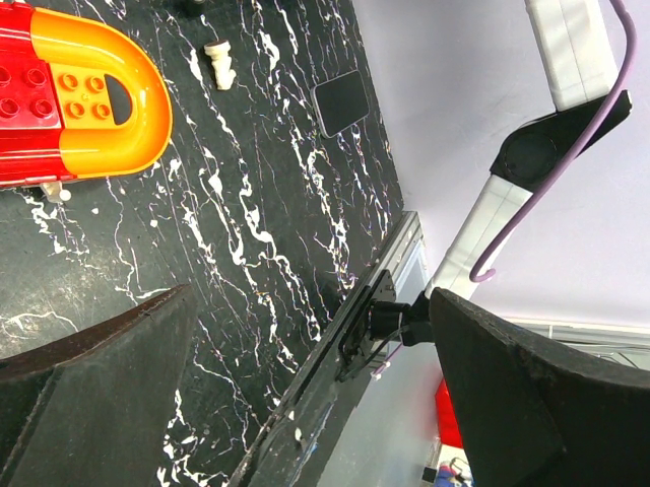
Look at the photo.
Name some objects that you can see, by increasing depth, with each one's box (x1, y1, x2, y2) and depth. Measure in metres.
1. red and yellow toy: [0, 2, 172, 187], 0.235 m
2. white chess piece: [40, 181, 71, 203], 0.251 m
3. white chess piece: [204, 41, 237, 90], 0.369 m
4. black rectangular device: [312, 70, 370, 138], 0.586 m

